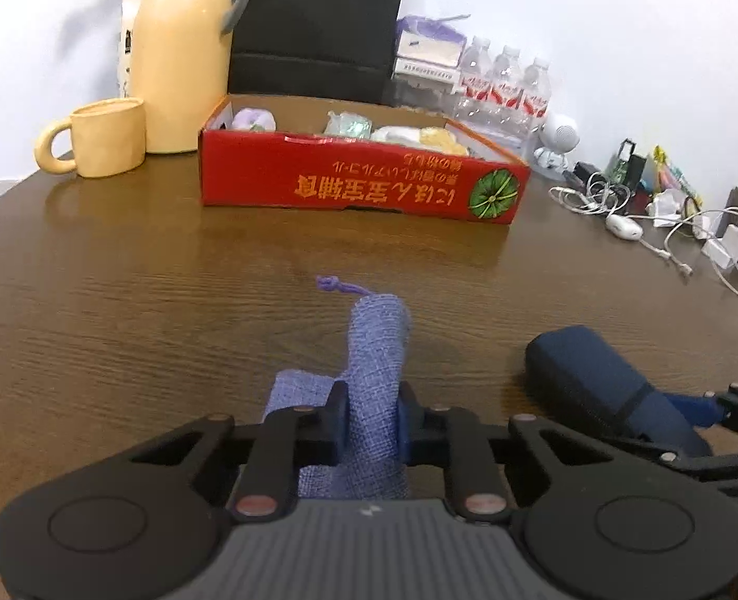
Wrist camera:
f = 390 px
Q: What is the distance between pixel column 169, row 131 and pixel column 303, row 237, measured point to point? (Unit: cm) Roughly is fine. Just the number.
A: 27
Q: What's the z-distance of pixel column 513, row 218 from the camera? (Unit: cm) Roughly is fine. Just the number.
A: 41
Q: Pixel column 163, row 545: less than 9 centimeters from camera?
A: Yes
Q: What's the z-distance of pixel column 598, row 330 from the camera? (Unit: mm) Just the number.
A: 278
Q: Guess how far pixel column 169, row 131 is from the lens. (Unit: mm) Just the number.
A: 406
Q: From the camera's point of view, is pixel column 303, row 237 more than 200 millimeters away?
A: Yes
